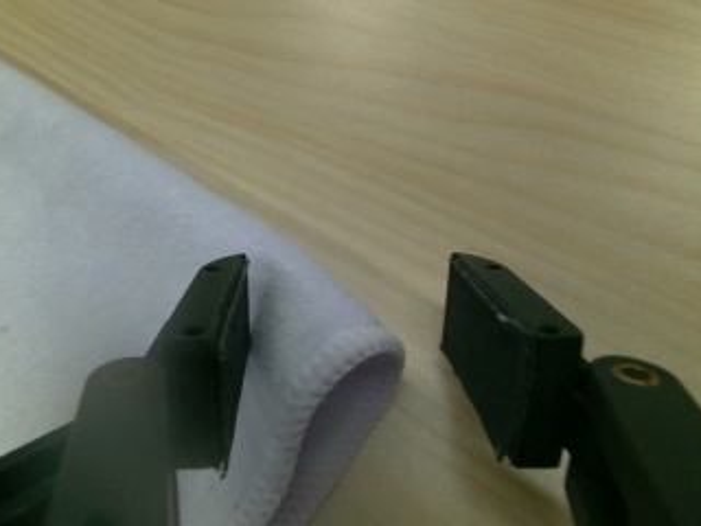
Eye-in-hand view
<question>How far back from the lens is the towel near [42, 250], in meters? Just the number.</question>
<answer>0.139</answer>
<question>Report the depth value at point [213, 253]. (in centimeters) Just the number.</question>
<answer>11.8</answer>
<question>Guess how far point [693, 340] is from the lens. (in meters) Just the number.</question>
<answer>0.113</answer>
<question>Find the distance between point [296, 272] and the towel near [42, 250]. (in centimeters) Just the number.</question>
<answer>9.0</answer>
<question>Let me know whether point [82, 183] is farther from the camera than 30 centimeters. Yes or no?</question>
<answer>No</answer>
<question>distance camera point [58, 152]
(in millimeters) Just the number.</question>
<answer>155</answer>
